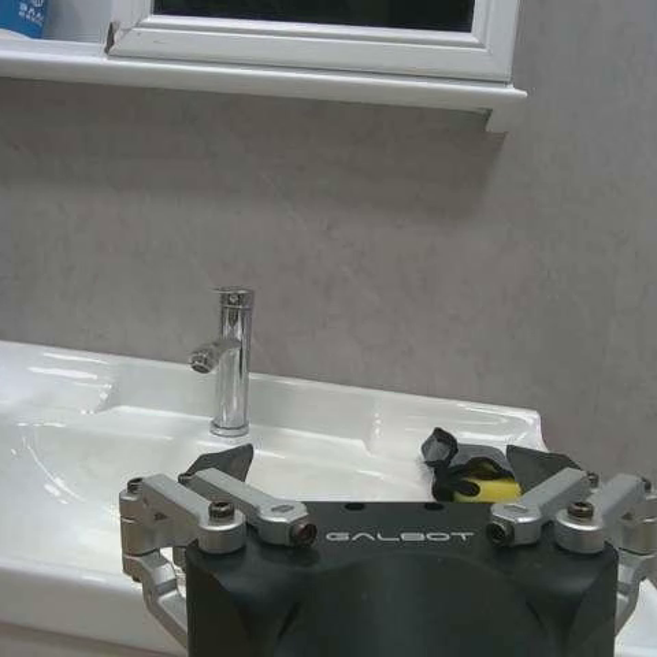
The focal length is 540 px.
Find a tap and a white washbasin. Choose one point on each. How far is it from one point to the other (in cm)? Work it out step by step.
Tap: at (222, 356), depth ≈ 62.6 cm
White washbasin: at (22, 482), depth ≈ 62.3 cm
Gap across the image ≈ 27.9 cm
Depth gap = 62.6 - 62.3 = 0.3 cm
Straight-line distance = √(gap across the image² + depth gap²) = √(27.9² + 0.3²) = 27.9 cm
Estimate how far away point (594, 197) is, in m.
0.705
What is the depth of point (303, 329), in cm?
76.1
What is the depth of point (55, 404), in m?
0.731
